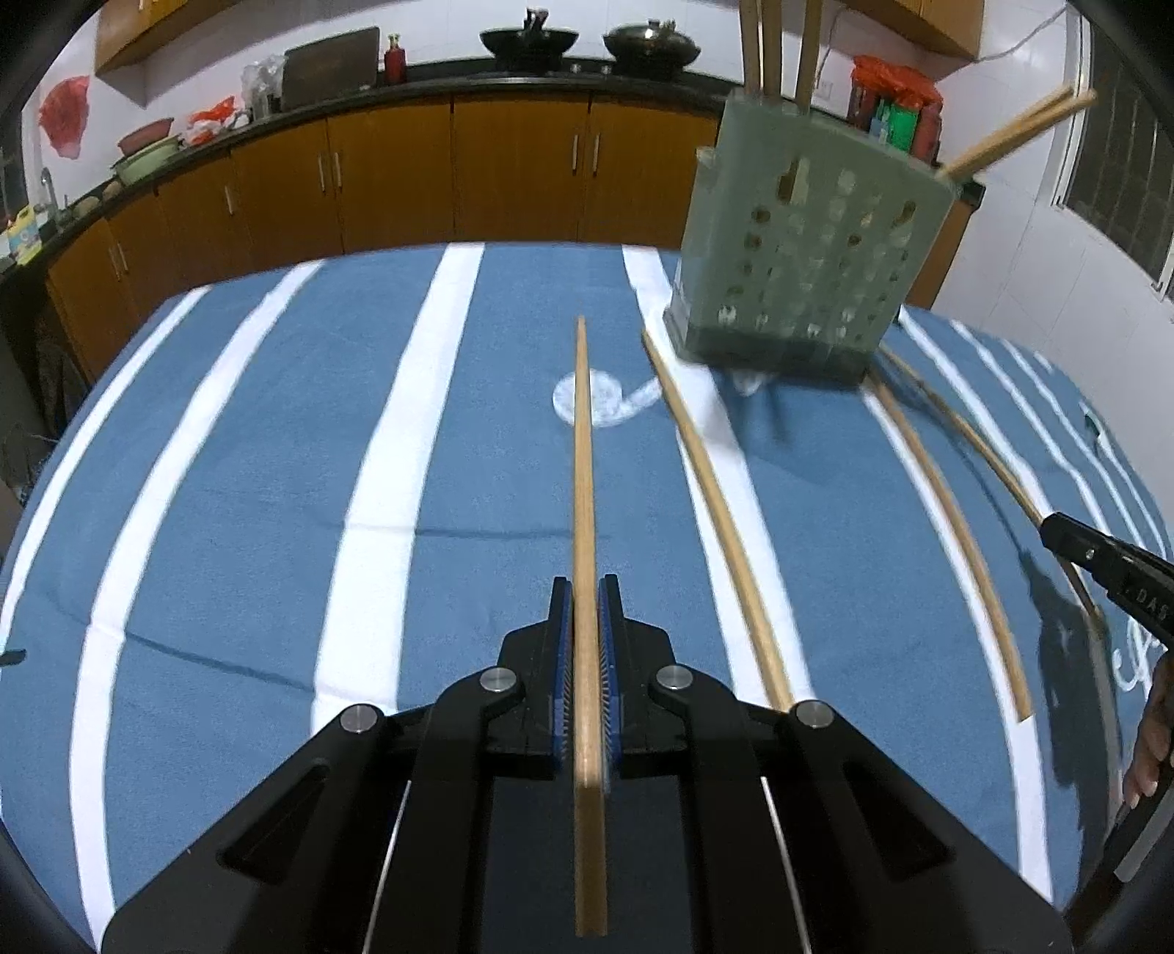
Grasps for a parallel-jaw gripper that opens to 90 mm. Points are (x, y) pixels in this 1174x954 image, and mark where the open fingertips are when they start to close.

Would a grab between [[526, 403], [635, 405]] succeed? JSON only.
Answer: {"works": true}

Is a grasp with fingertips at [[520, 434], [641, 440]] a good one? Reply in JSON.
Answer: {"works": true}

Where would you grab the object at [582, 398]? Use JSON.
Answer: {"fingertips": [[550, 399], [614, 404]]}

